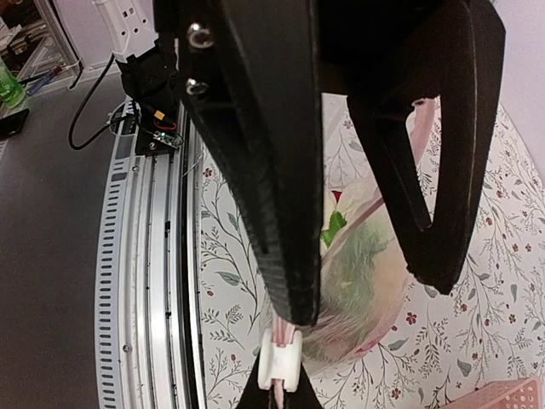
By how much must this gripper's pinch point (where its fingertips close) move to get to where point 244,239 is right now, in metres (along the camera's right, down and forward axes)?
(-0.040, -0.003, 0.296)

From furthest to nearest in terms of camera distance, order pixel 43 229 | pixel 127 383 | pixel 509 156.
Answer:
pixel 509 156
pixel 43 229
pixel 127 383

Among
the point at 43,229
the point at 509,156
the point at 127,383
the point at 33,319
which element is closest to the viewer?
the point at 127,383

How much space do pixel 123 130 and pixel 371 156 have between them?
0.500 metres

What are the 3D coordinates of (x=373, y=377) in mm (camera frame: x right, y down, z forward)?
(127, 222, 309)

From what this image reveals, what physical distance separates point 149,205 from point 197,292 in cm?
15.2

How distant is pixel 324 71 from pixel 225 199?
0.336 metres

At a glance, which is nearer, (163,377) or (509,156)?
(163,377)

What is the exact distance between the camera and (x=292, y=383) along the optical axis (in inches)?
2.54

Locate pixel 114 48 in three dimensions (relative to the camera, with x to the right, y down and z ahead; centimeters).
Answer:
(-22.2, -21.5, 32.3)

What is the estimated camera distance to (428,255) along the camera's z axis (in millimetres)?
70

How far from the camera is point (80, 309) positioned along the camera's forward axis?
332 mm

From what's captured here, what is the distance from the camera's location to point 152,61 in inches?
14.00

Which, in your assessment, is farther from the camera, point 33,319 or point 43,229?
point 43,229

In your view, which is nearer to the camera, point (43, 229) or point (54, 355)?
point (54, 355)

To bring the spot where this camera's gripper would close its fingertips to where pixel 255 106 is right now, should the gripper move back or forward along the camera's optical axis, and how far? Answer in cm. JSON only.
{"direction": "back", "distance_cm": 5.2}

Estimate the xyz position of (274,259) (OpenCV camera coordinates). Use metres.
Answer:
(0.000, 0.011, 0.054)

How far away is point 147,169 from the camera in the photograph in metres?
0.436

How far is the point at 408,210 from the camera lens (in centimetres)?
8.0

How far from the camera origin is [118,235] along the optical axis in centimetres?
38.5

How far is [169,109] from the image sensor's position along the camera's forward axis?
452mm

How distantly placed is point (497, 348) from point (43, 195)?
2.623ft

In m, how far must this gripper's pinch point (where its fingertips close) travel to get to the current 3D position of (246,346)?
0.266

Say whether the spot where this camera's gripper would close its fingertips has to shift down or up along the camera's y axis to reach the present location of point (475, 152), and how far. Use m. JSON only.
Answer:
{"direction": "up", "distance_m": 0.064}

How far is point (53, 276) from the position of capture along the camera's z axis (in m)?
0.350

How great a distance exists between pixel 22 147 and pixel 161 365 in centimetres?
54.2

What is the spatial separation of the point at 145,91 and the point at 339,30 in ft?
1.254
